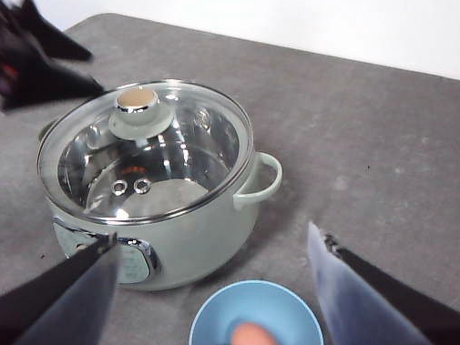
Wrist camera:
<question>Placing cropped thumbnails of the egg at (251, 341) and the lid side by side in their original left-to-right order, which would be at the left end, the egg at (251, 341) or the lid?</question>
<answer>the lid</answer>
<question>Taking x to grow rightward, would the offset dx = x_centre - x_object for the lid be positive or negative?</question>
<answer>positive</answer>
